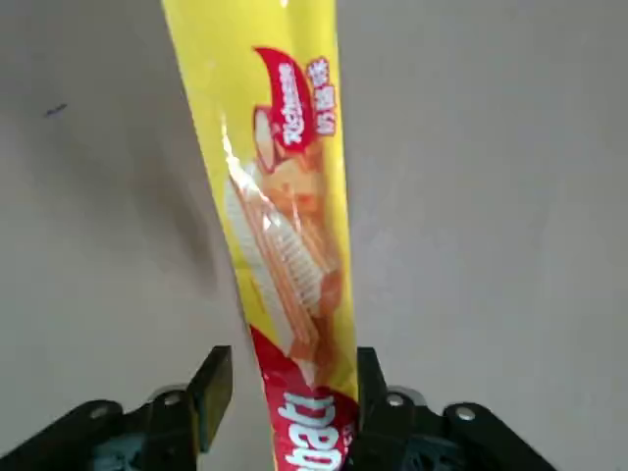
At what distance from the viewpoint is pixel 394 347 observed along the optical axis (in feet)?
0.73

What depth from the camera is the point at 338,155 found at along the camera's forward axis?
0.394 ft

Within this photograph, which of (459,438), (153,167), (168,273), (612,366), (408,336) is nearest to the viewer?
(459,438)

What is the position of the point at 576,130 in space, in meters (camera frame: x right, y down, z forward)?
(0.125, -0.053, 0.181)

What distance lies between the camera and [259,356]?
0.14 metres

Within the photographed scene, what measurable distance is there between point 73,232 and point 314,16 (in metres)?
0.15

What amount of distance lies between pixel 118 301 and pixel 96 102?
0.10 m

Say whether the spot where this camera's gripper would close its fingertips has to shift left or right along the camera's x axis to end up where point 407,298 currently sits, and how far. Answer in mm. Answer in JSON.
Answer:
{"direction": "right", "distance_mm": 59}

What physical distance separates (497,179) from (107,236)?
192 millimetres

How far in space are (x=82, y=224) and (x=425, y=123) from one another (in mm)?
166

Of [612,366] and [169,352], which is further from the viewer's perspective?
[612,366]

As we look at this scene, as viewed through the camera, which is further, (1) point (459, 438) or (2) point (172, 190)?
(2) point (172, 190)

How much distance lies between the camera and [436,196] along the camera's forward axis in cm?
18.8

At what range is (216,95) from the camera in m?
0.11

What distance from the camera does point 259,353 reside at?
137 mm

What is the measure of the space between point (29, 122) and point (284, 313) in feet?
0.45

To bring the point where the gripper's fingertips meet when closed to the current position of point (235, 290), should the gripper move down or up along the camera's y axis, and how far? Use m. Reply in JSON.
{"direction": "up", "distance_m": 0.025}

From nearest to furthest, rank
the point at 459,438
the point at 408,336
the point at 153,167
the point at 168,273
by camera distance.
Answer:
the point at 459,438, the point at 153,167, the point at 168,273, the point at 408,336

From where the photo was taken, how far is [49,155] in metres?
0.17

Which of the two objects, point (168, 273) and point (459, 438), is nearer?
point (459, 438)

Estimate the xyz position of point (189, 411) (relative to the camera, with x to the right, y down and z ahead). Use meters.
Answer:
(-0.034, 0.047, 0.103)

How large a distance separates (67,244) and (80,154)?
1.80 inches

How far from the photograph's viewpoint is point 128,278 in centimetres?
19.1

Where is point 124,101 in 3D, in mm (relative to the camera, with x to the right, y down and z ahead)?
(-81, -59, 159)

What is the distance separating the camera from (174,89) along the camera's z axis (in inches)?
6.27

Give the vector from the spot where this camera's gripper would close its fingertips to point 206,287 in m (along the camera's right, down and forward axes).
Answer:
(-0.048, -0.026, 0.040)

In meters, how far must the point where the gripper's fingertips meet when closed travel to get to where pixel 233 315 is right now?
0.06
